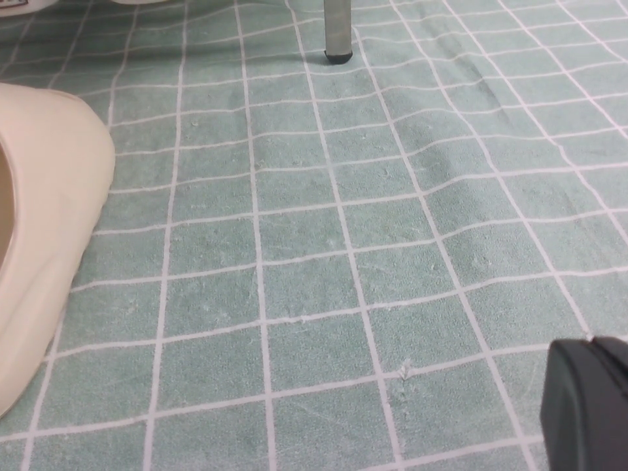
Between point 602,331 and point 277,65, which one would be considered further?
point 277,65

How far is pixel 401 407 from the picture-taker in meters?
0.25

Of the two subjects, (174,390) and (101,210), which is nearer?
(174,390)

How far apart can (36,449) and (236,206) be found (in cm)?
16.2

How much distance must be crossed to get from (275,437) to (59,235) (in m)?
0.15

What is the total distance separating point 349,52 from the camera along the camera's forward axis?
0.47 meters

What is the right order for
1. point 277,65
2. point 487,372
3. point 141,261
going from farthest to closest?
point 277,65, point 141,261, point 487,372

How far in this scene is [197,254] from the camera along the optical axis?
0.32m

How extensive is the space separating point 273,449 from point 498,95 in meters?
0.30

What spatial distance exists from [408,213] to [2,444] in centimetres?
22.4

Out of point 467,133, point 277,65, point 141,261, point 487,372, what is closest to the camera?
point 487,372

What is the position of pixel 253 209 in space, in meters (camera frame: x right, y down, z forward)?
(-0.035, -0.016, 0.348)

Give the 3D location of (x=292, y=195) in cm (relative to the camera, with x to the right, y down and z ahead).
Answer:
(-1.3, -2.4, 35.5)

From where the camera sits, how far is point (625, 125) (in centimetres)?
38.0

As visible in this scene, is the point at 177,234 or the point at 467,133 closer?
the point at 177,234

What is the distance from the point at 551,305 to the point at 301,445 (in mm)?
136

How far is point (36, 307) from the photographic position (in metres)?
0.28

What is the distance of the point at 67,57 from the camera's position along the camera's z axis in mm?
503

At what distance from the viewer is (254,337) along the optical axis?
0.920 feet

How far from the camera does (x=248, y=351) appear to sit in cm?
27.5

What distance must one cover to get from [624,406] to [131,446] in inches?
8.27

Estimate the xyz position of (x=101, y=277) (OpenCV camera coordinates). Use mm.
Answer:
(-111, 22, 316)

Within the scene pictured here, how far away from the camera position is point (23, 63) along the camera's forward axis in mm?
500
